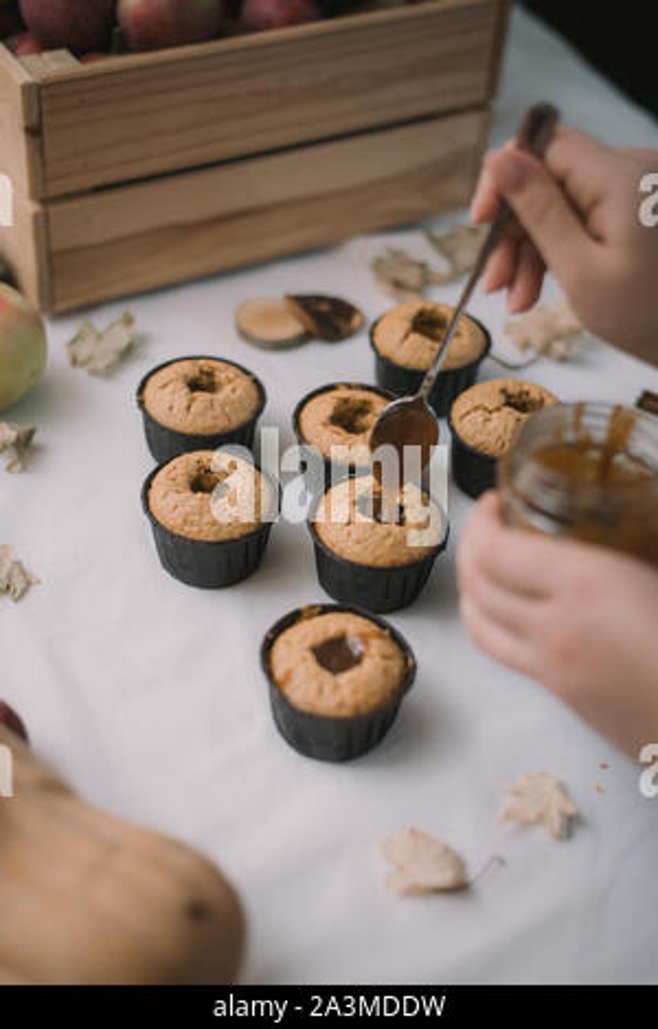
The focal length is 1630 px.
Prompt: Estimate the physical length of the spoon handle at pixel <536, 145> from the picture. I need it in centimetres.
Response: 12.5 cm

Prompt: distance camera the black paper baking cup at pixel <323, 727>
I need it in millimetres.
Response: 644 mm

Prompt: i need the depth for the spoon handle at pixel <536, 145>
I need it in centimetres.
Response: 64.2 cm

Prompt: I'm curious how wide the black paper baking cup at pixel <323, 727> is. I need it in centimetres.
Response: 6.3 cm

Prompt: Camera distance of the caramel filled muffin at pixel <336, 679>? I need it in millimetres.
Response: 651 mm

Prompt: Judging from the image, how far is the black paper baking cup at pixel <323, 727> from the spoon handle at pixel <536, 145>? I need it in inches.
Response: 9.6 in

